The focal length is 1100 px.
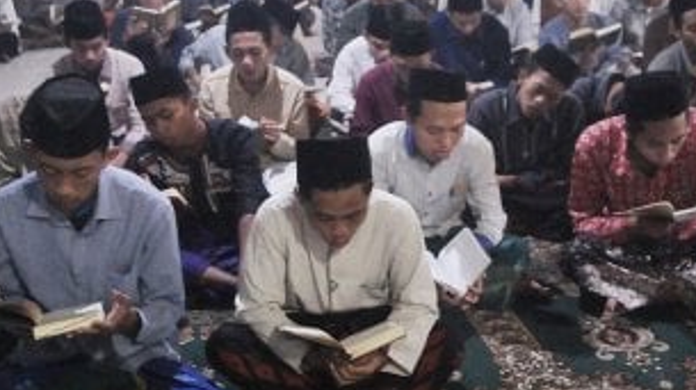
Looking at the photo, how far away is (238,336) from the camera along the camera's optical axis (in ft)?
12.2

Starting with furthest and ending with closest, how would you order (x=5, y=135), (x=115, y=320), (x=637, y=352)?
(x=5, y=135) → (x=637, y=352) → (x=115, y=320)

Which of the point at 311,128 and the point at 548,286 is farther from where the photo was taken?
the point at 311,128

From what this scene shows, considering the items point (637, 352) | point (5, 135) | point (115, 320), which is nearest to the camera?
point (115, 320)

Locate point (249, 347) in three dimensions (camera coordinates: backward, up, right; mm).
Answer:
(-3659, -503, -318)

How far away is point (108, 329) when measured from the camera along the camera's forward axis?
3.24 metres

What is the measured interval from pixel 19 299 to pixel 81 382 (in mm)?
304

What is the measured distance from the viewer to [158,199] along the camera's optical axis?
348 cm

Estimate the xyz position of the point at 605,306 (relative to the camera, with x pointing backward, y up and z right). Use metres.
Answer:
(-4.47, -0.46, 1.07)

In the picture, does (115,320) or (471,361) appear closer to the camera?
(115,320)

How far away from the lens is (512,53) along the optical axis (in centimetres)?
780

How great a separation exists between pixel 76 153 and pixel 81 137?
5 centimetres

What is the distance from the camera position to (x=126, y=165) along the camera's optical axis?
494 centimetres

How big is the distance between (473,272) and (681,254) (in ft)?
3.31

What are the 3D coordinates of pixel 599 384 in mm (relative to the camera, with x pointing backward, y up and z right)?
(-3834, -675, 892)

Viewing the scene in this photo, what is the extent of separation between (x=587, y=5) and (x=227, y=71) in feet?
10.3

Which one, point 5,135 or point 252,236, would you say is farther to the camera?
point 5,135

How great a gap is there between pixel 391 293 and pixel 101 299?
0.93 m

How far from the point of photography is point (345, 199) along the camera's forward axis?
11.3 feet

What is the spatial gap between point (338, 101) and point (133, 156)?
6.95 feet

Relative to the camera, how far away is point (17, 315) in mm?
3110

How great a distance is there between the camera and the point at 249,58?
574 centimetres

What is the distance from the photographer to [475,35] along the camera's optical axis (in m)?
7.41
